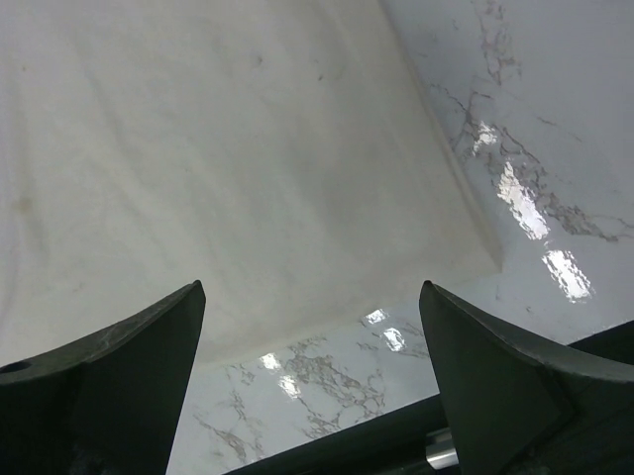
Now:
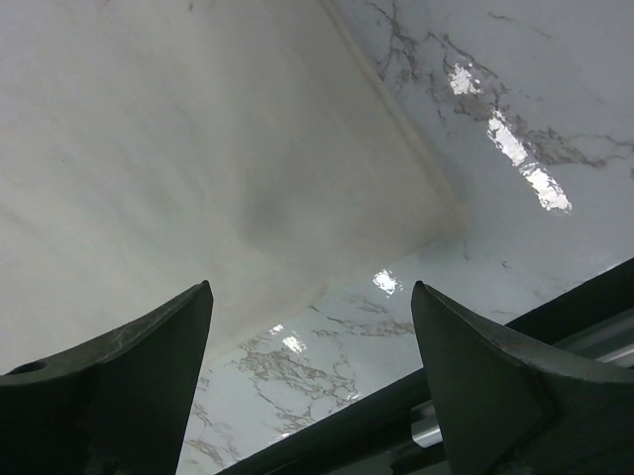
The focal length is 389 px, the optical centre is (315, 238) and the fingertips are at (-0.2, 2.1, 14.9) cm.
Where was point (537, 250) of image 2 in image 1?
[556, 302]
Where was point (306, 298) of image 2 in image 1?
[357, 312]
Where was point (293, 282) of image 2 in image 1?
[349, 297]
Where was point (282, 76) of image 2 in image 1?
[377, 136]
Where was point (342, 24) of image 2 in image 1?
[429, 108]
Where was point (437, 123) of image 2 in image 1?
[489, 188]
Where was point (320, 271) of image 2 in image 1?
[373, 289]
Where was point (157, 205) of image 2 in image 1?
[252, 215]
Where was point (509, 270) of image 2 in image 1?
[532, 315]
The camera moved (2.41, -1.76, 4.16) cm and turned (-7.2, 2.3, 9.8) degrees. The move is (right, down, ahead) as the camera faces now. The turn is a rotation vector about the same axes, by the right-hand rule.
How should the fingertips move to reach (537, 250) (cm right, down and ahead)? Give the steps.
Same point in image 1: (556, 302)
Lens distortion: small
Corrected for the turn = (556, 302) rotated by (7.2, -2.3, -9.8) degrees = (537, 213)
Parallax in y = 213 - 250 = -37 px
Pixels from centre = 213 - 238 = -25 px
Depth = (focal length * move down - pixels from centre * move ahead) / parallax = (389 * (-1.76) - (-25) * 4.16) / (-37) = (-684.64 - (-104)) / (-37) = -580.64 / (-37) = 15.7 cm
Right of the camera = (x - centre x) * depth / focal length = (537 - 315) * 15.7 / 389 = 9.0 cm
Down from the camera = (y - centre y) * depth / focal length = (250 - 238) * 15.7 / 389 = 0.5 cm
From the fingertips = (right, down, depth) - fingertips = (9.0, 0.5, 15.7) - (-0.2, 2.1, 14.9) = (9.2, -1.6, 0.8) cm
Between the fingers? no
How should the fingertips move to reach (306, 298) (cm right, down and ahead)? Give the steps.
Same point in image 1: (357, 312)
Lens distortion: small
Corrected for the turn = (357, 312) rotated by (7.2, -2.3, -9.8) degrees = (348, 256)
Parallax in x = 348 - 306 = 42 px
Pixels from centre = 348 - 315 = 33 px
Depth = (focal length * move right - pixels from centre * move ahead) / parallax = (389 * 2.41 - 33 * 4.16) / 42 = (937.49 - 137.28) / 42 = 800.21 / 42 = 19.1 cm
Right of the camera = (x - centre x) * depth / focal length = (306 - 315) * 19.1 / 389 = -0.4 cm
Down from the camera = (y - centre y) * depth / focal length = (298 - 238) * 19.1 / 389 = 2.9 cm
From the fingertips = (right, down, depth) - fingertips = (-0.4, 2.9, 19.1) - (-0.2, 2.1, 14.9) = (-0.2, 0.8, 4.2) cm
Between the fingers? no
